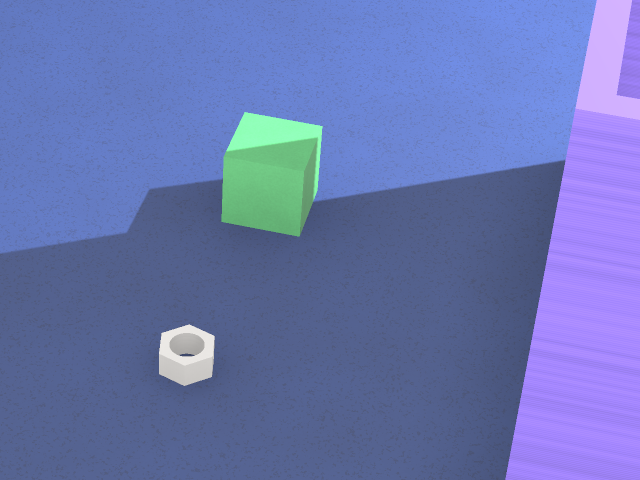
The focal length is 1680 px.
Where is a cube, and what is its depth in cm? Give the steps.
Pixel: (271, 174)
Edge pixels: (260, 228), (280, 119)
Span in the image = √((280 − 260)² + (228 − 119)²) = 111 px
Real span ≈ 4.5 cm
Distance from the camera = focal length × real span / span in the image = 1680 × 4.5 / 111 = 68.1 cm
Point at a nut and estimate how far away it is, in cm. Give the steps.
Pixel: (186, 344)
Edge pixels: (159, 354), (213, 356)
Span in the image = √((213 − 159)² + (356 − 354)²) = 54 px
Real span ≈ 1.9 cm
Distance from the camera = focal length × real span / span in the image = 1680 × 1.9 / 54 = 59.1 cm
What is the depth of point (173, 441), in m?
0.582
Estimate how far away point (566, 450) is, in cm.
42.2
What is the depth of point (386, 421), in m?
0.596
